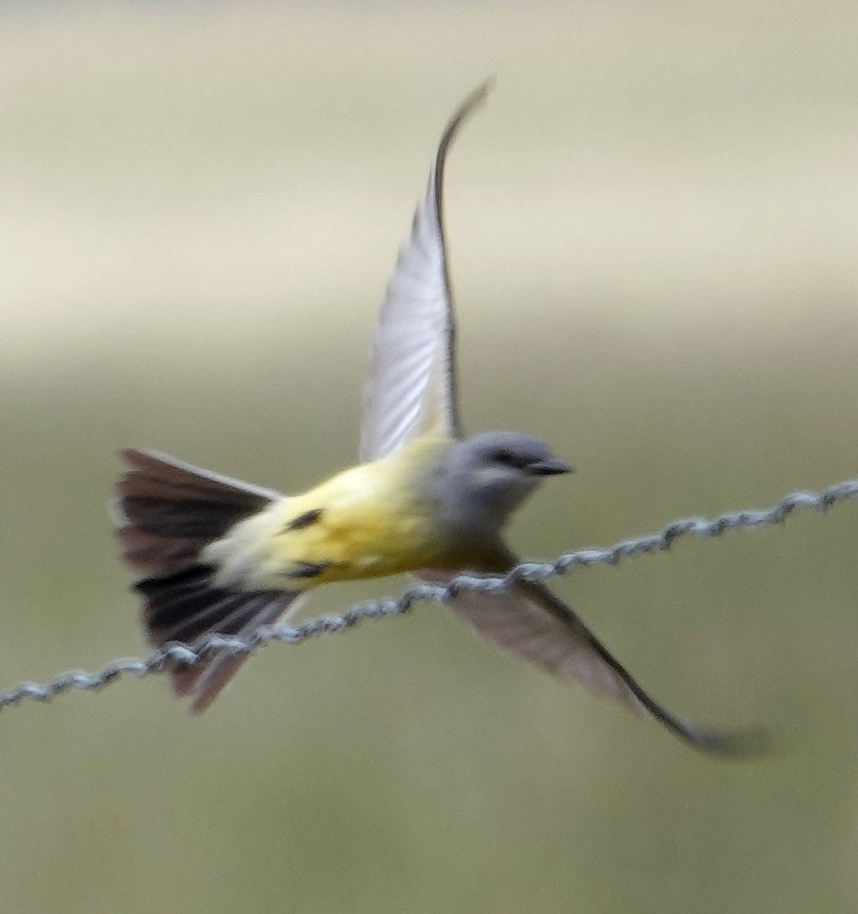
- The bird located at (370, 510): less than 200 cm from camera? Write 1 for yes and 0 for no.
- 1
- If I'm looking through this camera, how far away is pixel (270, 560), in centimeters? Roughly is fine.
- 93 cm, roughly.
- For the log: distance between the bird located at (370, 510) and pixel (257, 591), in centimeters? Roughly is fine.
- Roughly 6 cm in a straight line.
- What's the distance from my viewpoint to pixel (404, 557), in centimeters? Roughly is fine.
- 90 cm.
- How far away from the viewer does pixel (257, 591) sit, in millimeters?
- About 943 mm.
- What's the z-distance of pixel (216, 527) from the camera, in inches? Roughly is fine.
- About 38 in.
